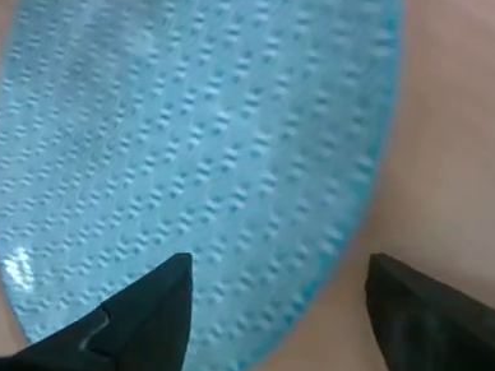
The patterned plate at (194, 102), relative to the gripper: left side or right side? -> left
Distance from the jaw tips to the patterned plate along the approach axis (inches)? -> 2.3
